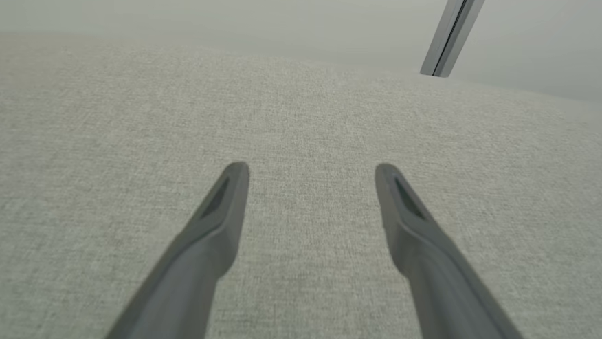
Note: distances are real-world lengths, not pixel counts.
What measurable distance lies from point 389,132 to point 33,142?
8.82 inches

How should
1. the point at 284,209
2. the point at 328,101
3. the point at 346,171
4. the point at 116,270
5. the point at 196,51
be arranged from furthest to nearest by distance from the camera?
the point at 196,51, the point at 328,101, the point at 346,171, the point at 284,209, the point at 116,270

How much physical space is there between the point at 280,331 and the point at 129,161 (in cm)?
12.4

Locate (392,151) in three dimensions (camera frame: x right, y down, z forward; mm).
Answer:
(63, -13, 227)

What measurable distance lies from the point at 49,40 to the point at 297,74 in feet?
0.761

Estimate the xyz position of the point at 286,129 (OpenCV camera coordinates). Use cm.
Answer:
(-0.9, -2.8, 23.3)

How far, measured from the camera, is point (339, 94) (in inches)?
11.37

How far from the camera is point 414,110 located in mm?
280

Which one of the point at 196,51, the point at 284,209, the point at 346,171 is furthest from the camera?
the point at 196,51

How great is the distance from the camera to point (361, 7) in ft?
1.907

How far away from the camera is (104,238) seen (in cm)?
15.6

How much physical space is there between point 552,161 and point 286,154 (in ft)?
0.662

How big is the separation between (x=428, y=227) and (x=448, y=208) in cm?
12.9

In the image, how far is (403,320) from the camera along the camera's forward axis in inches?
5.60

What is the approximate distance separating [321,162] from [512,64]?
635mm

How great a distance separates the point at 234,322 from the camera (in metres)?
0.136

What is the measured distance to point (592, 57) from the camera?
616mm

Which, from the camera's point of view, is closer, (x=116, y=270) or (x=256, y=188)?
(x=116, y=270)

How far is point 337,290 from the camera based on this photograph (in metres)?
0.149

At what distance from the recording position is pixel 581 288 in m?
0.162

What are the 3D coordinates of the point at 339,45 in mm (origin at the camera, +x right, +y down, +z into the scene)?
(75, -239, 627)

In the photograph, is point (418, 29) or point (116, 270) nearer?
point (116, 270)

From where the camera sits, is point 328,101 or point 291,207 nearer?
point 291,207
